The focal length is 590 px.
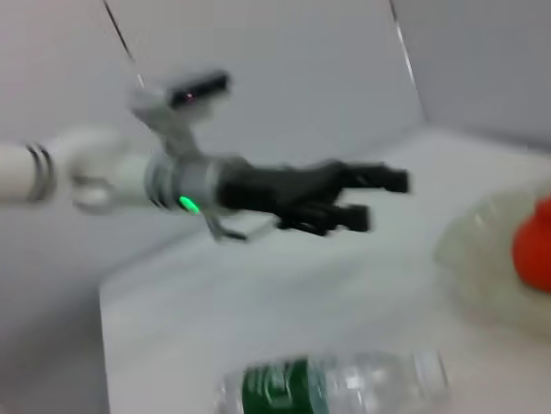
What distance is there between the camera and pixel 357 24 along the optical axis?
3.035 ft

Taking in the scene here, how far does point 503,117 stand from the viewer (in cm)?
82.7

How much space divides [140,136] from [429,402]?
574 mm

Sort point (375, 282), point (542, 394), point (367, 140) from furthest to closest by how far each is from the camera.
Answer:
1. point (367, 140)
2. point (375, 282)
3. point (542, 394)

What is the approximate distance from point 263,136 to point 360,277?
348mm

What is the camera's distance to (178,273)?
0.832 m

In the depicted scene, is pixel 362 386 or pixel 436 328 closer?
pixel 362 386

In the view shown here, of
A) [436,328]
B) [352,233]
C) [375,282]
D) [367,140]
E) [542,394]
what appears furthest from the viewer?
[367,140]

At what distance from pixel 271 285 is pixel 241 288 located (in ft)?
0.134

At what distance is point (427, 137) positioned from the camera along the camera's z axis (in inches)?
37.96

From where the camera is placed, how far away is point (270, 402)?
1.472ft

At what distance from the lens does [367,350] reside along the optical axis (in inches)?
21.25

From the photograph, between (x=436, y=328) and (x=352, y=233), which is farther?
(x=352, y=233)

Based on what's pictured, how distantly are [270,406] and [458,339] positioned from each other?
0.175 meters

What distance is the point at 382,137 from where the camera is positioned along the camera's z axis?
1000mm

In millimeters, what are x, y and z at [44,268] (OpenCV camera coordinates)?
(-338, 90, 883)

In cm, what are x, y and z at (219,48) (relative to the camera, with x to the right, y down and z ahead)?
(-8.2, -23.0, 86.3)

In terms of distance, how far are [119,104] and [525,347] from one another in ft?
2.019

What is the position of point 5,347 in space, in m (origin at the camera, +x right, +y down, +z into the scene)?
(-0.403, 0.210, 0.902)

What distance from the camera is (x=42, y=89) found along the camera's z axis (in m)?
0.804

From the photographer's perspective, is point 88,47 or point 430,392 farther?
point 88,47

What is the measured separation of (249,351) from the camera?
0.604m

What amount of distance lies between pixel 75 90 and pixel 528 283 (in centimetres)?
62.0
